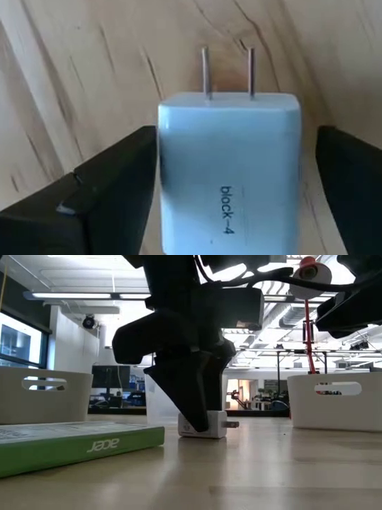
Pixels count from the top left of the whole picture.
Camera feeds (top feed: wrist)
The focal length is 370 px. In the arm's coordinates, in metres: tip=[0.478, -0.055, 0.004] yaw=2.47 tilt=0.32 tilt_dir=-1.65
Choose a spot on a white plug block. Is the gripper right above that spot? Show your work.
White plug block: at (230, 180)
Going straight down, the gripper lands at: (245, 145)
Gap right in the image ≈ -0.002 m
Gap up in the image ≈ -0.005 m
Image right, in the arm's axes = (cos(yaw), sin(yaw)) = (cos(2.47), sin(2.47)) = (-0.783, 0.622)
Image up, in the arm's axes = (-sin(yaw), cos(yaw)) = (-0.622, -0.783)
Move = gap right × image right + gap up × image up = -0.002 × (-0.783, 0.622) + (-0.005) × (-0.622, -0.783) = (0.005, 0.003) m
New position = tip + move = (0.478, -0.055) + (0.005, 0.003) = (0.483, -0.052) m
Length of the move = √(0.005² + 0.003²) = 0.006 m
Lined up (within 0.02 m)? 0.006 < 0.02, so yes
